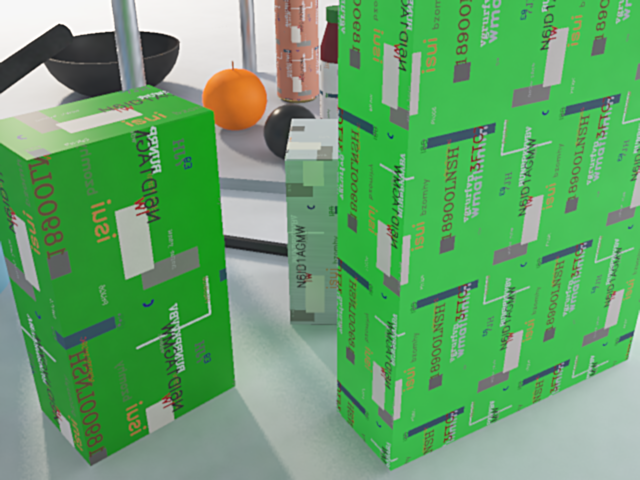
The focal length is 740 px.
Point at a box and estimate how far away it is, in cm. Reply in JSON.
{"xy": [117, 262], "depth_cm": 36.7}
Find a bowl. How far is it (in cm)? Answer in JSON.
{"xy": [105, 51], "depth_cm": 106.2}
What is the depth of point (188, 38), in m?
1.276
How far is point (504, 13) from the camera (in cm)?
30.5
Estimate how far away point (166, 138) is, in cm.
36.1
